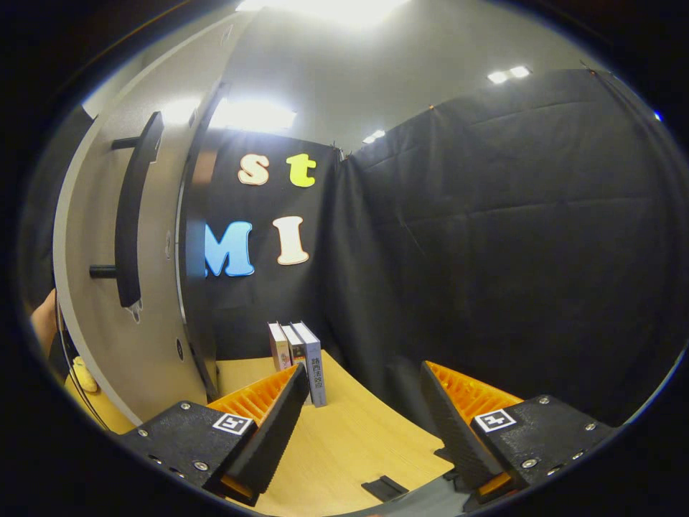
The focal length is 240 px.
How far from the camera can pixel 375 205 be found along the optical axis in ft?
3.485

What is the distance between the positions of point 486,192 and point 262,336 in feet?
3.652

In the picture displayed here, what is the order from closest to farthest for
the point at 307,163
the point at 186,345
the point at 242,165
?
the point at 186,345, the point at 242,165, the point at 307,163

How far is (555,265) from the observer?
40.5 centimetres

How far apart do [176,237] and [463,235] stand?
0.767m

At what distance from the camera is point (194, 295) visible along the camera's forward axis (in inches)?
16.53

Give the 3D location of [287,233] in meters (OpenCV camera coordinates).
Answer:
(-0.291, -0.143, 1.133)

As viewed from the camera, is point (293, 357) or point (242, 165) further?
point (242, 165)

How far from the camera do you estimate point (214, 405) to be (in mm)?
78

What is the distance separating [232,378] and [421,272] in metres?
0.798

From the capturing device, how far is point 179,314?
0.328m

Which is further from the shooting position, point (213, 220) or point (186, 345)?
point (213, 220)

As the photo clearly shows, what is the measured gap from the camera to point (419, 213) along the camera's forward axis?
2.712 feet

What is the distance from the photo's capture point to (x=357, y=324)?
3.318ft

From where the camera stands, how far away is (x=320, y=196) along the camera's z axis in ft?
4.164

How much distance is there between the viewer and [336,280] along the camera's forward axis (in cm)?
112.6

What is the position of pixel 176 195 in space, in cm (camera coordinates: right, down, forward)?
(-30.0, -12.7, 31.3)

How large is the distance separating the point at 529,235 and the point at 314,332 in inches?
40.41

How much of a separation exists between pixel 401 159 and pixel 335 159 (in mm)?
615

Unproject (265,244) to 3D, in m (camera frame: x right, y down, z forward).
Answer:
(-0.383, -0.078, 1.066)

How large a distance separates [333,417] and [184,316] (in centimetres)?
44.5

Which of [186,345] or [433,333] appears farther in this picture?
[433,333]

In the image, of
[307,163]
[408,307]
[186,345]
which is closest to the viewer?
[186,345]
